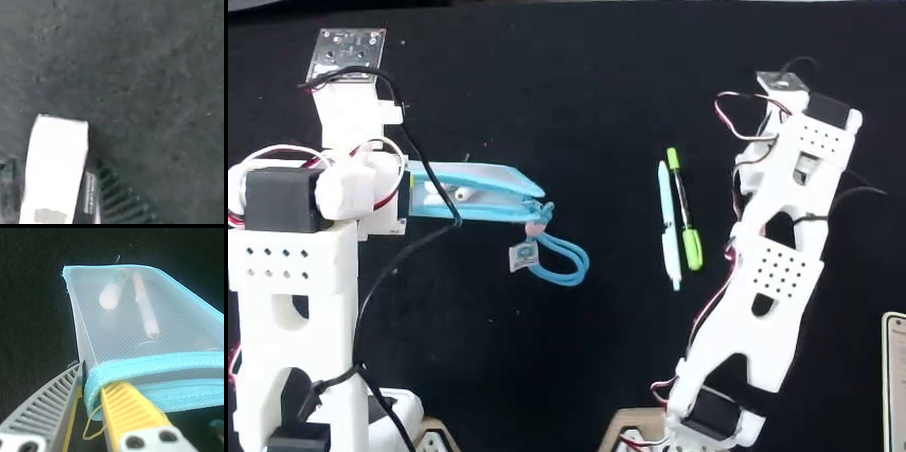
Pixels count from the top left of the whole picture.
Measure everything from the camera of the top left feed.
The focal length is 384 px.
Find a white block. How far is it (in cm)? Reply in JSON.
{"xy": [50, 204], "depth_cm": 12.3}
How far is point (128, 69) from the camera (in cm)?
11.3
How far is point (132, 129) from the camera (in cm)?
12.2
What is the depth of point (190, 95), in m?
0.116
